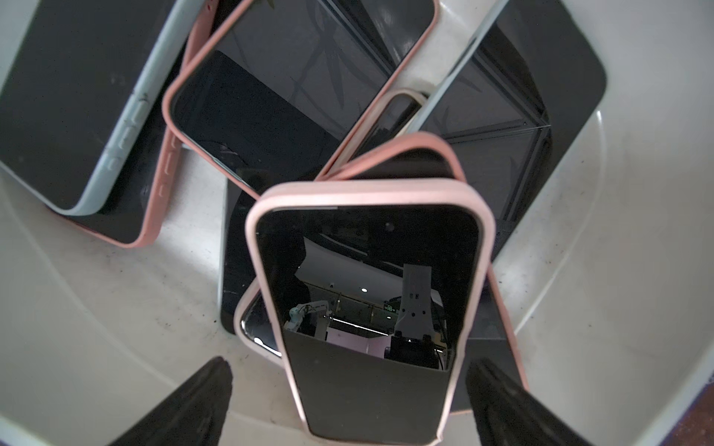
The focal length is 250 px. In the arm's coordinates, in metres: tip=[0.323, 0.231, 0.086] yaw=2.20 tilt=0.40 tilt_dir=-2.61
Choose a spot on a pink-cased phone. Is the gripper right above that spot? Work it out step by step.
Pink-cased phone: at (167, 104)
Spot straight below the gripper: (350, 352)
Gap right in the image ≈ -0.080 m
Gap up in the image ≈ 0.098 m
Image right, in the arm's axes = (cos(yaw), sin(yaw)) = (cos(2.20), sin(2.20)) = (-0.589, 0.808)
Image up, in the arm's axes = (-sin(yaw), cos(yaw)) = (-0.808, -0.589)
Move = gap right × image right + gap up × image up = -0.080 × (-0.589, 0.808) + 0.098 × (-0.808, -0.589) = (-0.032, -0.122) m
Goal = tip + move = (0.323, 0.231) + (-0.032, -0.122) = (0.291, 0.109) m
Distance to move = √((-0.032)² + (-0.122)²) = 0.126 m
Lined up (within 0.02 m)? 0.126 ≥ 0.02, so no
